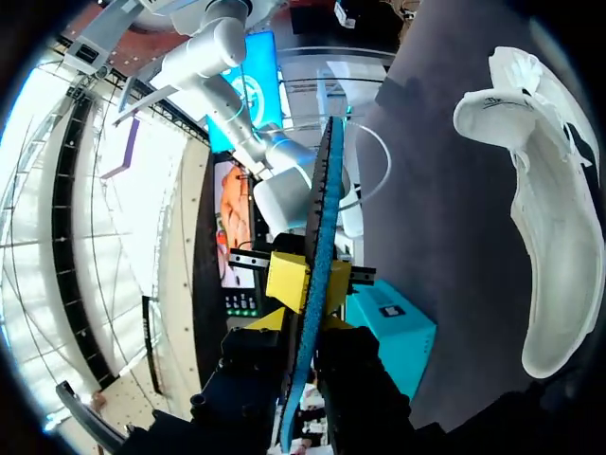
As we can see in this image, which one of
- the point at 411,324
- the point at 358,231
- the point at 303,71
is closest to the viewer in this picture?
the point at 411,324

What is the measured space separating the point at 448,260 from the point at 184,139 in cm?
638.2

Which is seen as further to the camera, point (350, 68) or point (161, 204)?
point (161, 204)

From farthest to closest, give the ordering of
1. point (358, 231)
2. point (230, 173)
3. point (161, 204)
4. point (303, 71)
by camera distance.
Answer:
point (230, 173), point (161, 204), point (303, 71), point (358, 231)

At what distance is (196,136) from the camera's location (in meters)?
5.01

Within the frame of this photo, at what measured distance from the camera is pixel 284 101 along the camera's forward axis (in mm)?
3392

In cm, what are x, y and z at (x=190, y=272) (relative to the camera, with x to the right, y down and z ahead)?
(-319.3, 116.3, 509.4)

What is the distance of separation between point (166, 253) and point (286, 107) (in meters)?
4.89

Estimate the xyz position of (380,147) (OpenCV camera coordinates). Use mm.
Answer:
(270, -290, 605)

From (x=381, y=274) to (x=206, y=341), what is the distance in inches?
267.66

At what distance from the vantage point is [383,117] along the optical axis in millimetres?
516

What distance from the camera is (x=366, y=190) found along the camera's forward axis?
2.684 feet

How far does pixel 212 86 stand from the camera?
0.32 metres

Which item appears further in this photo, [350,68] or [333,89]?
[333,89]

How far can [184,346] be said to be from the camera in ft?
15.02

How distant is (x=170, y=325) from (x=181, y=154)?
5.05m

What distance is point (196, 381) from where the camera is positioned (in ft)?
14.35

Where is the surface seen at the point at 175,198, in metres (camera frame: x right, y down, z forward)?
(-3.623, -0.970, 4.917)

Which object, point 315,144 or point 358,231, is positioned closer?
point 358,231

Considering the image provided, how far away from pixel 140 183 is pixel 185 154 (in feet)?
5.68

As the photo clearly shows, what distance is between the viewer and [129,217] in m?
3.61

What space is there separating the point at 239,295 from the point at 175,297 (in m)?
2.53

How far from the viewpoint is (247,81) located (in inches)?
48.46
